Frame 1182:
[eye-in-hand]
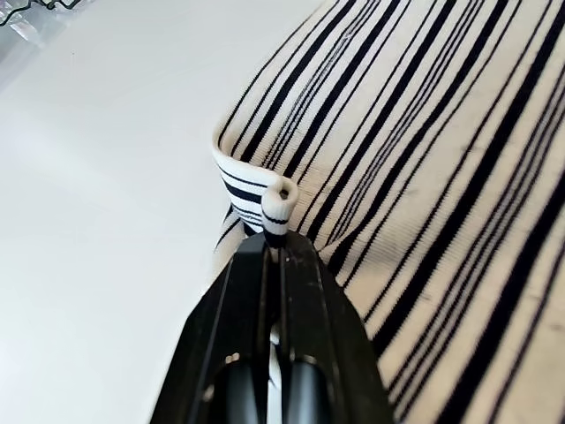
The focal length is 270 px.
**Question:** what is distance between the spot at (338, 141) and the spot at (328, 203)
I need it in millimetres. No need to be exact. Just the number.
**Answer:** 29

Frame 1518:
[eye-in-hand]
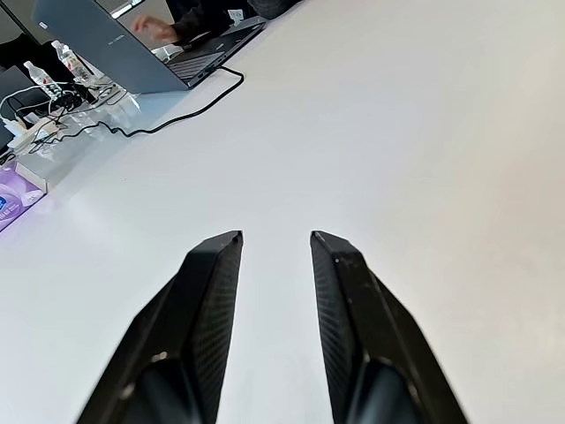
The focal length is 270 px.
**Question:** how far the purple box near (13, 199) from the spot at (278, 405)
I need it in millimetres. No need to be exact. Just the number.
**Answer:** 574

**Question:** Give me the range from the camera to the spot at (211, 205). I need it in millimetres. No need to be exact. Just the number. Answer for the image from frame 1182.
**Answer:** 121

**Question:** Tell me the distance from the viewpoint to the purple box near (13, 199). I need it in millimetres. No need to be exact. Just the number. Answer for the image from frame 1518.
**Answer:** 447

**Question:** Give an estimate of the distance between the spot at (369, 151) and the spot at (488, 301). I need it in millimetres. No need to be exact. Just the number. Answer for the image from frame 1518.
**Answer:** 137

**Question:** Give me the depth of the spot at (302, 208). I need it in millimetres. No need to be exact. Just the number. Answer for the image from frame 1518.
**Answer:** 206

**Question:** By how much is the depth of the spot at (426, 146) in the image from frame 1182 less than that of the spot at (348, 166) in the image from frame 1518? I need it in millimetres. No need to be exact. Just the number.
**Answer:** 113

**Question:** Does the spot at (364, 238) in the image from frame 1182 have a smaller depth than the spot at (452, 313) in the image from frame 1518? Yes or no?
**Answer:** Yes.

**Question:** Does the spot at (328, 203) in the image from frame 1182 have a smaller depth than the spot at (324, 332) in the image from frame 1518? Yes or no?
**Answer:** No.

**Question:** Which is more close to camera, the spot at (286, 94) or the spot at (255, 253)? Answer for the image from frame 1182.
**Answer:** spot at (255, 253)

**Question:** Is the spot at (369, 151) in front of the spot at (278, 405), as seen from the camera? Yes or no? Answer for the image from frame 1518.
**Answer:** No.

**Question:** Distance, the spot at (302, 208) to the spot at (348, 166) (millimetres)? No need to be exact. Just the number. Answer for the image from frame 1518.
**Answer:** 52

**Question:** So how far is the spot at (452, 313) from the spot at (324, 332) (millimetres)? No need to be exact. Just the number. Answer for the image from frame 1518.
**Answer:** 81

